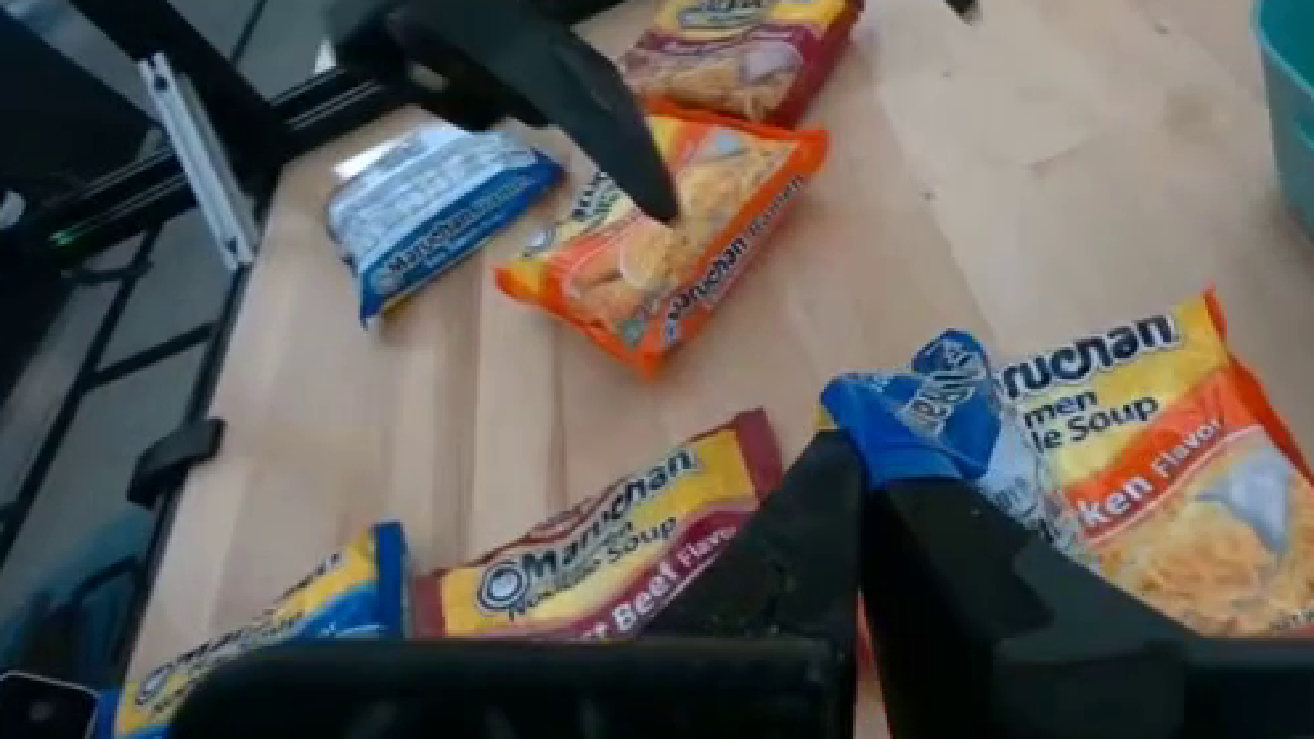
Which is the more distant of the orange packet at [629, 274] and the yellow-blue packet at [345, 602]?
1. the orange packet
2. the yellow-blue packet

1. the orange packet

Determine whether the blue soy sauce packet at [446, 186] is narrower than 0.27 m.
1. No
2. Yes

2. Yes

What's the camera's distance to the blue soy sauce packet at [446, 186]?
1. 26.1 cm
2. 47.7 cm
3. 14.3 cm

2. 47.7 cm

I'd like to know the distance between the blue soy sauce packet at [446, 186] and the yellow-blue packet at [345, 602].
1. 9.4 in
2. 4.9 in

1. 9.4 in

